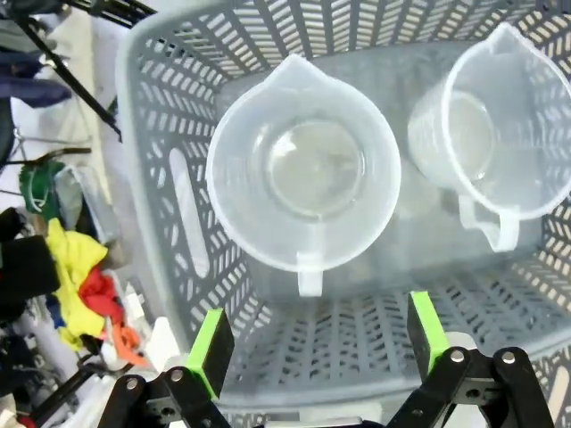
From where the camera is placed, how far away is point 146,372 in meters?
1.361

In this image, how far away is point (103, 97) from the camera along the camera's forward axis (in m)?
1.178

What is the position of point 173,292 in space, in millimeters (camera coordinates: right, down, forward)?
(-62, 40, 166)

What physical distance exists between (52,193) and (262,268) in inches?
50.66

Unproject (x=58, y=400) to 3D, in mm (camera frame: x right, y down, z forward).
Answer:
(-1074, 856, 1070)

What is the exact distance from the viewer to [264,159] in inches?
10.05

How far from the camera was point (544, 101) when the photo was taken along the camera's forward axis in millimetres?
140

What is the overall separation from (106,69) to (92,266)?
33.12 inches

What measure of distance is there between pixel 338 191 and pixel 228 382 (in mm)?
167

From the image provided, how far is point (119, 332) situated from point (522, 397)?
137.1 centimetres

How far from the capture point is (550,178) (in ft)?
0.471

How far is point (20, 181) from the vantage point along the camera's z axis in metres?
1.110

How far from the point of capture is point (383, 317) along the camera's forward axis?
0.737ft

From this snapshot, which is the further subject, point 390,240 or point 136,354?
point 136,354

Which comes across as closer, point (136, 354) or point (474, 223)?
point (474, 223)

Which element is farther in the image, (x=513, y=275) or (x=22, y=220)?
(x=22, y=220)

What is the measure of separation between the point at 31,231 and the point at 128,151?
60.21 inches

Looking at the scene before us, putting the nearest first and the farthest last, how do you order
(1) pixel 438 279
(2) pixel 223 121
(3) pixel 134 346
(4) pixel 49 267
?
(2) pixel 223 121, (1) pixel 438 279, (4) pixel 49 267, (3) pixel 134 346

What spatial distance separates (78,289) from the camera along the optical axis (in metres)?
1.074

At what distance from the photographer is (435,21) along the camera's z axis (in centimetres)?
18.6

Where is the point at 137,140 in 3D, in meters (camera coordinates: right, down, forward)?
(-0.079, -0.042, 0.156)

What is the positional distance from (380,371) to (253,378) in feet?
0.255

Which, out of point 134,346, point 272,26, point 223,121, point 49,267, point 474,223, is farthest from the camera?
point 134,346
